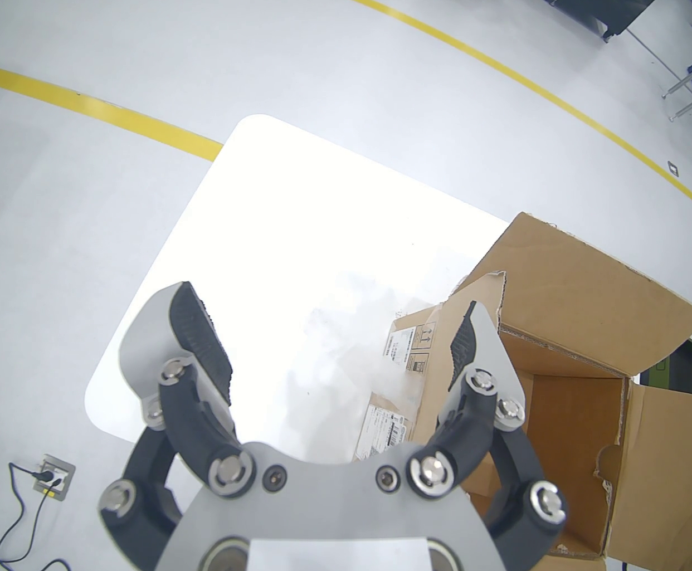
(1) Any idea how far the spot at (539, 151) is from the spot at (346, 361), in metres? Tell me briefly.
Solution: Going straight from the spot at (539, 151) to the spot at (346, 361) covers 1.947 m.
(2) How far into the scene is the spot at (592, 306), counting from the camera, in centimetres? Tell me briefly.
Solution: From the viewpoint of this photo, the spot at (592, 306) is 29.1 cm away.
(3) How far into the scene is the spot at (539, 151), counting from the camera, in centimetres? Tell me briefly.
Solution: The spot at (539, 151) is at a depth of 164.3 cm.
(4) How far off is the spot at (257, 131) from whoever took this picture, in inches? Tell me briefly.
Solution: Relative to the camera, the spot at (257, 131) sits at a depth of 19.4 in.
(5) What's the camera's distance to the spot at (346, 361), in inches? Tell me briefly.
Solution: The depth of the spot at (346, 361) is 17.0 in.
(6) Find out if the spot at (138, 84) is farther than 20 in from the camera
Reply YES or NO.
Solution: YES
